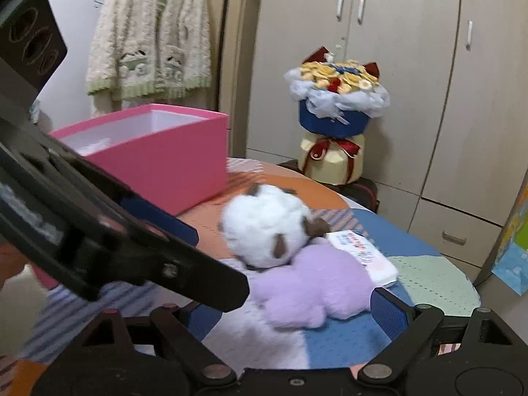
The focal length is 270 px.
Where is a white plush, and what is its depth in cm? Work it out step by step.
Pixel: (255, 218)
Opposite edges: (235, 255), (294, 195)
Size in pixels = sqrt((294 - 235)^2 + (255 - 195)^2) = 84 px
Actual size ≈ 7.5 cm
Distance = focal length * actual size / size in pixels = 270 * 7.5 / 84 = 24.1 cm
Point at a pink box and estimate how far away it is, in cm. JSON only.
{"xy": [169, 151], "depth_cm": 26.7}
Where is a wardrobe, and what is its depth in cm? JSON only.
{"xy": [460, 46], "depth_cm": 57.6}
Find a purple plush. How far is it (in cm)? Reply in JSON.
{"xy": [324, 282], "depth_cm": 21.2}
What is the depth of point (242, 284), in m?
0.118
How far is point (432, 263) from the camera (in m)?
0.318
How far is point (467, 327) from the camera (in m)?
0.072
